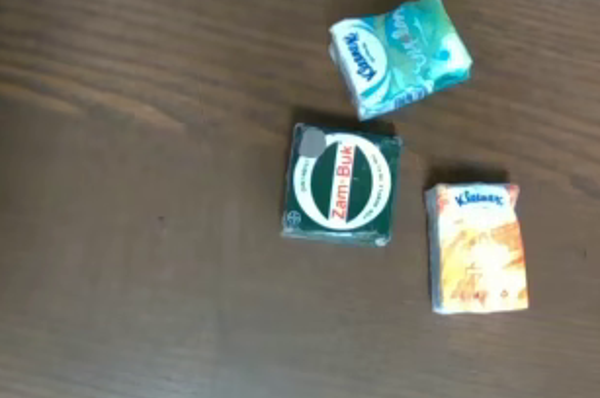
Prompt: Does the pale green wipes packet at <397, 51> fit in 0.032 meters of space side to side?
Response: No

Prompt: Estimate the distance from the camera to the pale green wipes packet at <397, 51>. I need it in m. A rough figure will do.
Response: 0.36 meters

